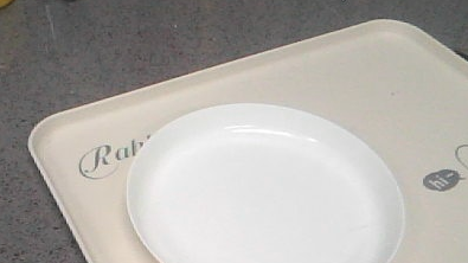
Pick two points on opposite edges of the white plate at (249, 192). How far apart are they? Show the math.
Real size ≈ 18.2 cm
Edge pixels: (127, 194), (403, 217)
Apparent size = sqrt((403 - 127)^2 + (217 - 194)^2) = 277 px
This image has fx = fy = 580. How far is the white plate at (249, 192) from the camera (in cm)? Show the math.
Distance = focal length * real size / apparent size = 580 * 18.2 / 277 = 38.1 cm
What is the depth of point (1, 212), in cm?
39.7
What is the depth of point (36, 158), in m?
0.41
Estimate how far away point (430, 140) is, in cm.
45.5
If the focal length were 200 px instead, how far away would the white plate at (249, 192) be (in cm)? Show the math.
Distance = focal length * real size / apparent size = 200 * 18.2 / 277 = 13.1 cm
